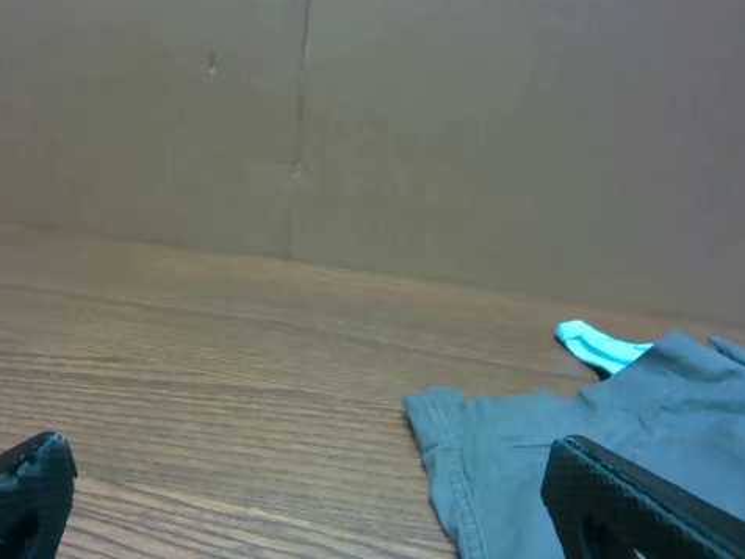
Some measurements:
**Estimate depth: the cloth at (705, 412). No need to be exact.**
approximately 36 centimeters

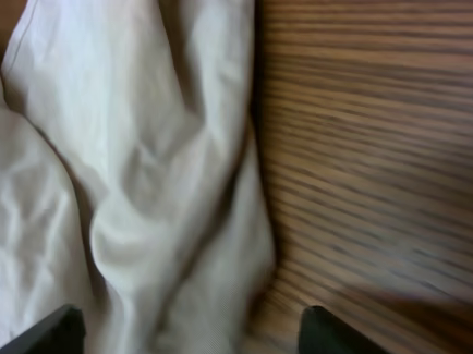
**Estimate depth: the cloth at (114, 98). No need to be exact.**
approximately 15 centimeters

